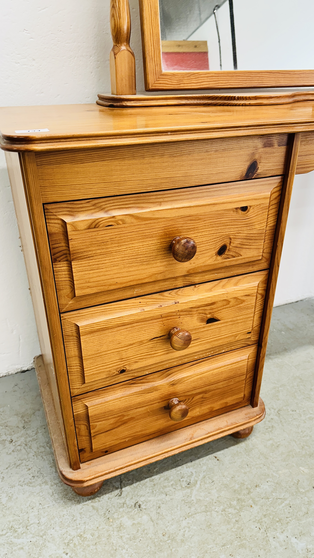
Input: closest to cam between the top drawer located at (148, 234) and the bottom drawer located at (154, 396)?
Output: the top drawer
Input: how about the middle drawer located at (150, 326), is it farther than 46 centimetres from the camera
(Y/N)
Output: Y
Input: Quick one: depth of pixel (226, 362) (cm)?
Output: ~86.2 centimetres
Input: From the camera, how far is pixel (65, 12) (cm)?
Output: ~87.6 centimetres
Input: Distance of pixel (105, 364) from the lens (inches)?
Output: ~29.0 inches
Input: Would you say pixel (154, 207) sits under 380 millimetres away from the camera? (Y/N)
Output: N
